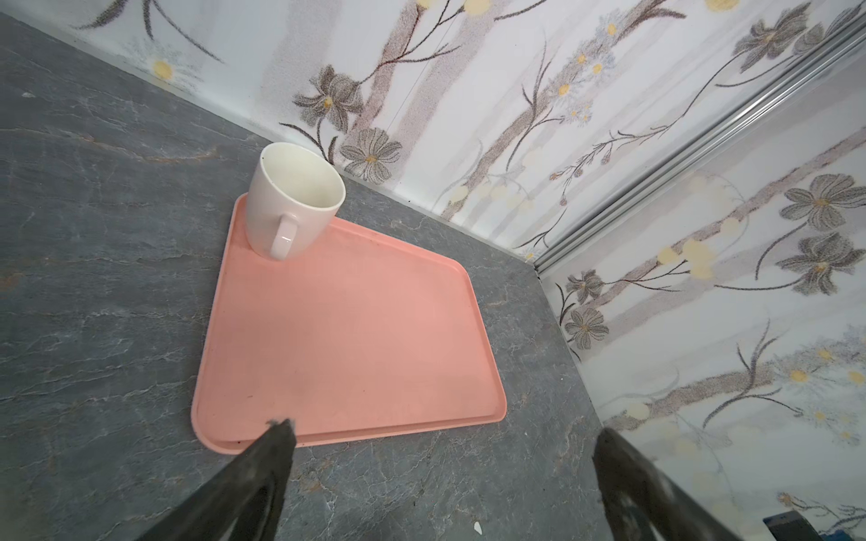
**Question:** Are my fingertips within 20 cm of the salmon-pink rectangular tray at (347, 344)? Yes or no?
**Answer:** No.

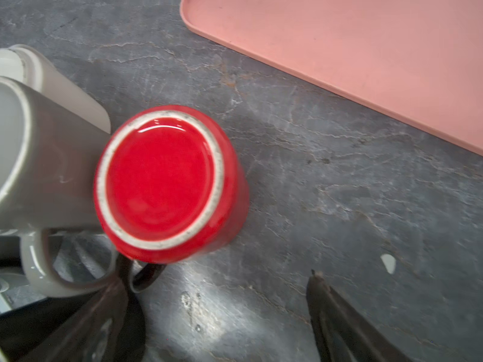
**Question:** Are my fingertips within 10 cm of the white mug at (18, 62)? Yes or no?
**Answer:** No.

